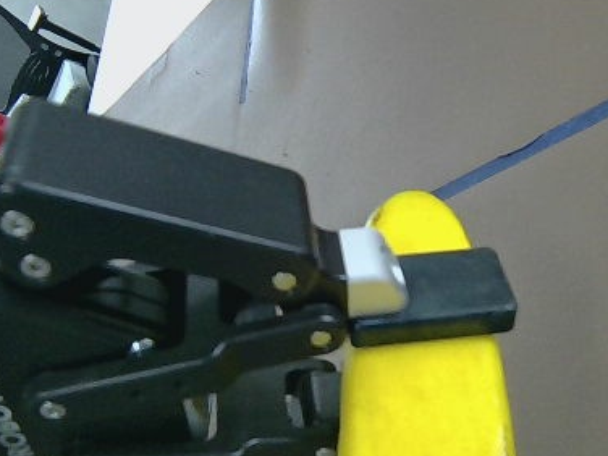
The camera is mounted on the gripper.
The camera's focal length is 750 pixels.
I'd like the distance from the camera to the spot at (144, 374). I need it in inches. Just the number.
6.0
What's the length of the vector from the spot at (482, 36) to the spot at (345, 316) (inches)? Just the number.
13.4
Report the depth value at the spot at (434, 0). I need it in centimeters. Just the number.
51.0
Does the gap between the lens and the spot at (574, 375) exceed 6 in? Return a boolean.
true
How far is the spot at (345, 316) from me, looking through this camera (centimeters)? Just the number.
16.0
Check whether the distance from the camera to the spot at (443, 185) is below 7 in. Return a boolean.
false
